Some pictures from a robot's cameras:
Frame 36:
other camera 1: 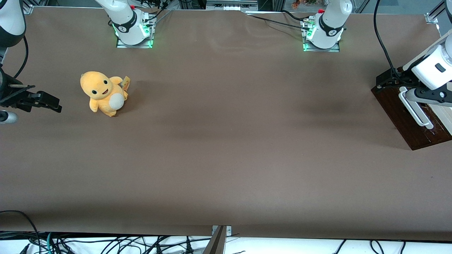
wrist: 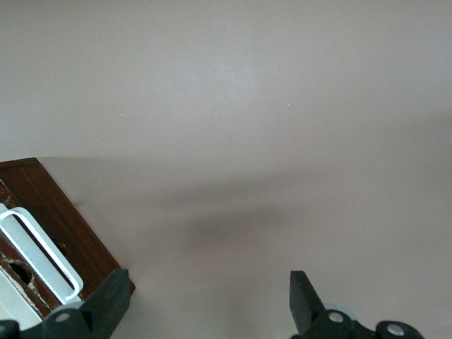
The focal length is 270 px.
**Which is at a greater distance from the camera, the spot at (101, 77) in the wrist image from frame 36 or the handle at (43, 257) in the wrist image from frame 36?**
the spot at (101, 77) in the wrist image from frame 36

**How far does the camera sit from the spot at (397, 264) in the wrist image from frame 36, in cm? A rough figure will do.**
61 centimetres

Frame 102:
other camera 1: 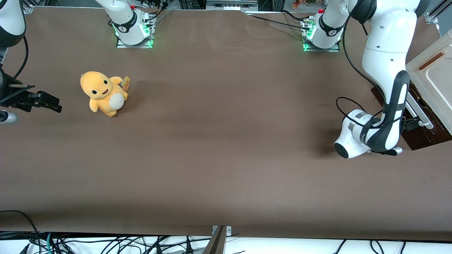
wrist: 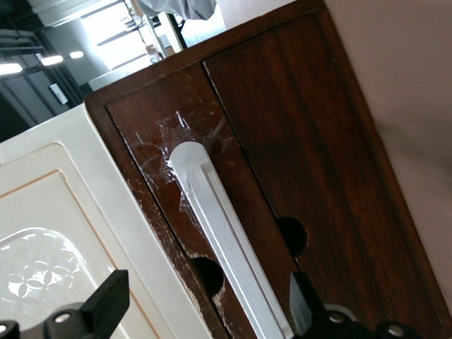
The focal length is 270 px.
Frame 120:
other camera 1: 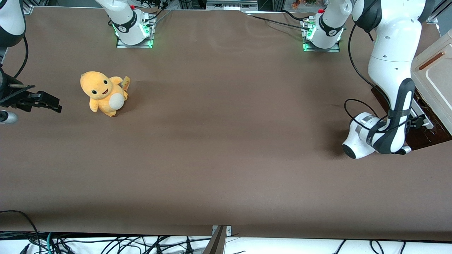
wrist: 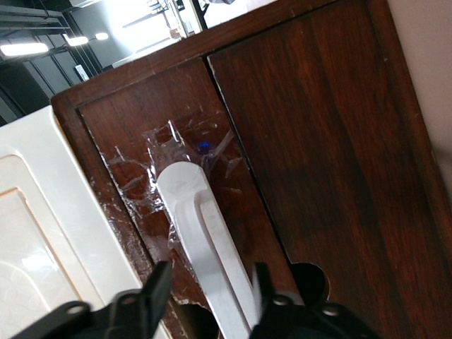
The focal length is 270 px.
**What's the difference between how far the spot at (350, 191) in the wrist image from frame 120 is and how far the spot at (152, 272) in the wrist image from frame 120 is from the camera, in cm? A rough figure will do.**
4 centimetres

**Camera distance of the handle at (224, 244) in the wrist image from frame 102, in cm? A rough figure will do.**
20 centimetres

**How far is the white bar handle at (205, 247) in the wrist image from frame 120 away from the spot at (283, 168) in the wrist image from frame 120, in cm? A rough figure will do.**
7 centimetres

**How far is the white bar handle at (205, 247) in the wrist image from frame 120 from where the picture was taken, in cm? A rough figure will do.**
15 centimetres

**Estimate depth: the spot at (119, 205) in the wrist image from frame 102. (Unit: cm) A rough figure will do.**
22 centimetres

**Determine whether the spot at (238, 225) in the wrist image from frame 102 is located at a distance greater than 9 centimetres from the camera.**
yes

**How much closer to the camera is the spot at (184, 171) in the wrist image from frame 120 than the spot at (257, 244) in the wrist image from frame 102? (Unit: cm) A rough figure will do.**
7 centimetres

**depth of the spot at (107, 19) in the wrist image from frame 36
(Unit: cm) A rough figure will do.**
51 centimetres

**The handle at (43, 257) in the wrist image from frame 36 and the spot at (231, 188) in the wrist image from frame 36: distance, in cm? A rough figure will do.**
35 centimetres

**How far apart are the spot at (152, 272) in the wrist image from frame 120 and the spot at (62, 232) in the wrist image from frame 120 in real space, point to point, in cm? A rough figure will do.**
7 centimetres

